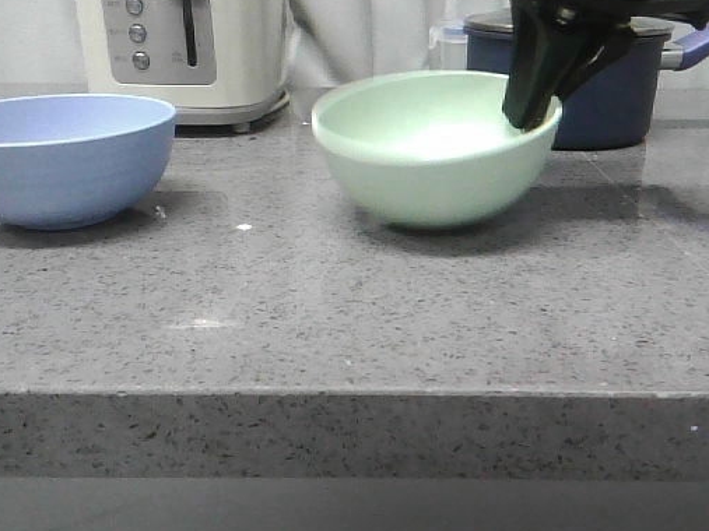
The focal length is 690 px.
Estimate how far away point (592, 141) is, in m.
0.542
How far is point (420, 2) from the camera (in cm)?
83.1
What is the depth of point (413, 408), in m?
0.246
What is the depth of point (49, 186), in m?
0.341
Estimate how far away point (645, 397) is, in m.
0.244
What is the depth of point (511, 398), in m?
0.244
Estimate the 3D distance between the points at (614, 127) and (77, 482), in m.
0.453
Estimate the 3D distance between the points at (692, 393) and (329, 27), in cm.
71.3
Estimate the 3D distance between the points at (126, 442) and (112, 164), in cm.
16.2
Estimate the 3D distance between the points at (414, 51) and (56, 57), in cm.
42.5
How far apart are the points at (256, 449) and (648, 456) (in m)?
0.144
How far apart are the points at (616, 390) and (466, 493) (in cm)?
8.1
